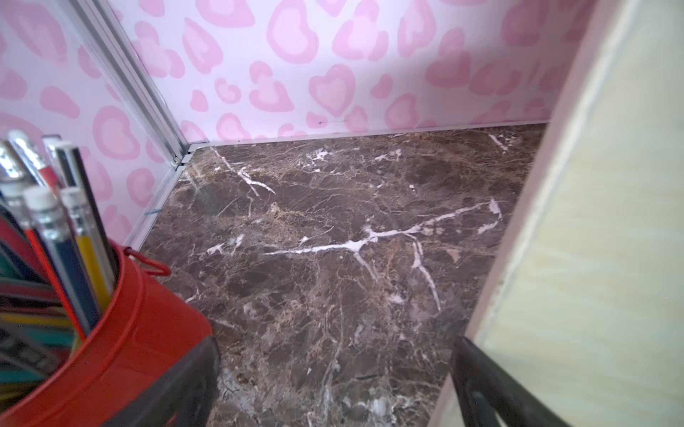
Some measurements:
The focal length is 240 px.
The z-distance from the camera to the point at (328, 334) is 21 cm.
The actual distance between the point at (349, 102) and the point at (402, 277) is close to 28 cm.
From the point at (328, 334) to the point at (552, 335) it is 17 cm.
The depth of the point at (93, 71) exceeds that of the point at (402, 277) by 7 cm.
Going straight from the point at (328, 195) to the point at (323, 295) covers 13 cm.
Looking at the point at (323, 295) and the point at (552, 335), the one further back is the point at (323, 295).
Looking at the point at (328, 195) and the point at (349, 102), the one further back is the point at (349, 102).
